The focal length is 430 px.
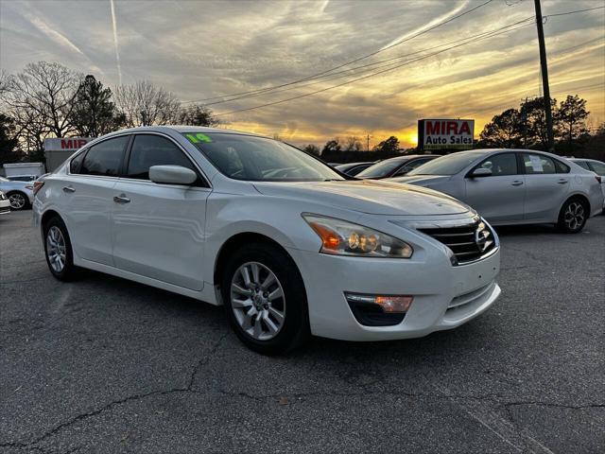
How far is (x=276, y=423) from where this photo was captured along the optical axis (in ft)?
7.20

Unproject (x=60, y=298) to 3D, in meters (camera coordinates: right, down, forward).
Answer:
(-2.38, 0.70, 4.26)

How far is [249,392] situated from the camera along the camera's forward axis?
248 cm

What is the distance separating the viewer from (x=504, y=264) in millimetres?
5531

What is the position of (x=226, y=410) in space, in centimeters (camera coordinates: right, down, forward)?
(-40, 97, 231)

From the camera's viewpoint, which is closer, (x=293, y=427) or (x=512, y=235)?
(x=293, y=427)

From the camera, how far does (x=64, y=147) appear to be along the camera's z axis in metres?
29.4

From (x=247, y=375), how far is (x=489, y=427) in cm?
137

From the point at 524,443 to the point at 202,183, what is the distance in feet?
8.34

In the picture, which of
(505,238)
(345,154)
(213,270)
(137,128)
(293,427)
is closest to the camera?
(293,427)

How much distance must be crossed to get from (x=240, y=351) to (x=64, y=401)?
1.08 metres

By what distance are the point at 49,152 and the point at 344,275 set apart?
95.1 ft

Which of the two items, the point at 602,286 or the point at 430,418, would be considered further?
the point at 602,286

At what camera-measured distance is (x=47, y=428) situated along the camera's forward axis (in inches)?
84.4

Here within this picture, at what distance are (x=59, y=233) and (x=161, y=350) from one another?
2553 mm

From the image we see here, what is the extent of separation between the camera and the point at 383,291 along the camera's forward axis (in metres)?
2.48

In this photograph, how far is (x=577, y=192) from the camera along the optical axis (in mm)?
7980

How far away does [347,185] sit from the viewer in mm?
3303

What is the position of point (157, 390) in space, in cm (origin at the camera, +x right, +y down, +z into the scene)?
(-84, 94, 251)

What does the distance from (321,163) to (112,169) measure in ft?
6.69

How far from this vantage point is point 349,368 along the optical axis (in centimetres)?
275

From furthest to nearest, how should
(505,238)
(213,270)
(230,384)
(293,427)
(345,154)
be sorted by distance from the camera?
(345,154) > (505,238) > (213,270) > (230,384) > (293,427)
